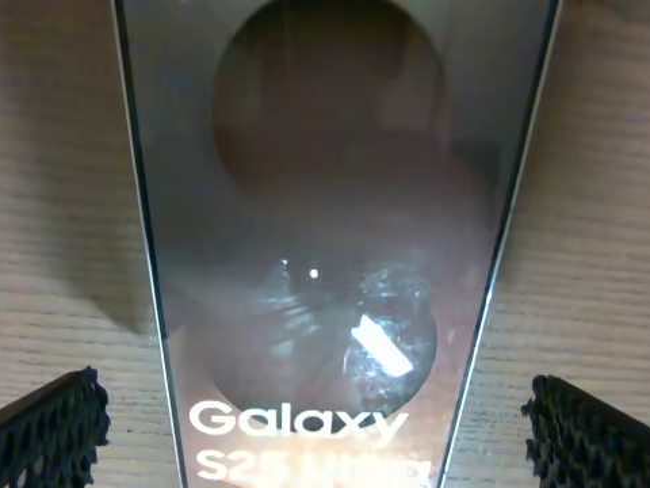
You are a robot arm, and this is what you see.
The distance from the camera to pixel [463, 137] comes out to 0.089 m.
The vector from pixel [369, 361] to pixel [463, 137] has a length of 0.057 m.
From the camera's viewpoint, the farther of pixel [591, 324] and pixel [174, 209] is pixel [591, 324].
The distance between the lens and pixel [290, 372] is 0.110 m.
The distance from the camera to pixel [140, 311] comes out to 0.110 m.
The scene depth at pixel [48, 185] is 0.095 m.
The actual distance between pixel [140, 311] and pixel [591, 324] is close to 0.119 m.
